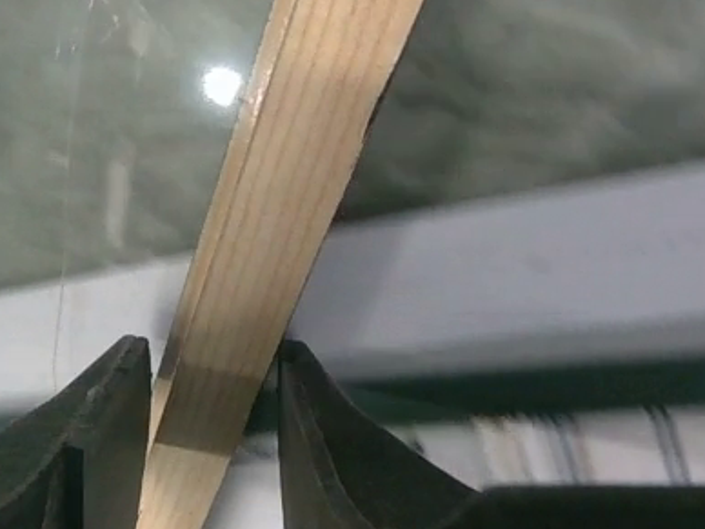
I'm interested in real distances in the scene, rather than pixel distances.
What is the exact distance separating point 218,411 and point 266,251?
1.35 inches

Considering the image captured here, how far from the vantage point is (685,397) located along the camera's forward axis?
144 millimetres

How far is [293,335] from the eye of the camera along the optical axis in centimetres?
15.2

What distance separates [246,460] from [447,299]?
0.06m

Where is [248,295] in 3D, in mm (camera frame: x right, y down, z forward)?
(-18, 5, 130)

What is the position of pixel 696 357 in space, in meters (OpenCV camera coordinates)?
(0.056, 0.015, 0.140)

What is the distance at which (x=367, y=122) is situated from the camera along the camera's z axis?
116mm

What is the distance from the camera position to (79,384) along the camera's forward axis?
11.1 cm

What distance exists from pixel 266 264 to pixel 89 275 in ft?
0.16

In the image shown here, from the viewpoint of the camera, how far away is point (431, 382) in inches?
5.96

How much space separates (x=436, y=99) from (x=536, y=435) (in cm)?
6.7

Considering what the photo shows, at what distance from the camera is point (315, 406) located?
0.10m

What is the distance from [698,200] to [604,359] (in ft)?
0.10

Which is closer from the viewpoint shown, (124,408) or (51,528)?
(51,528)

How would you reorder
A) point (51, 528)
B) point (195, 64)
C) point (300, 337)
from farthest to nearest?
1. point (300, 337)
2. point (195, 64)
3. point (51, 528)

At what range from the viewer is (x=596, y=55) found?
12.0 centimetres

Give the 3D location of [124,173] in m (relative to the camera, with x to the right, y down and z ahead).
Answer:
(-0.043, -0.017, 0.143)

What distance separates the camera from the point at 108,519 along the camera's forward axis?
0.10 m

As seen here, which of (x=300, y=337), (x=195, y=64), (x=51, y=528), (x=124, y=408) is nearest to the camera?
(x=51, y=528)

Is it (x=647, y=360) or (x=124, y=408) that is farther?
(x=647, y=360)

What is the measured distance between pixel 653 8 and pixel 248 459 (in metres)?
0.12

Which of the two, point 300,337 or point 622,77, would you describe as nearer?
point 622,77

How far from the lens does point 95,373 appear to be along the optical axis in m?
0.12
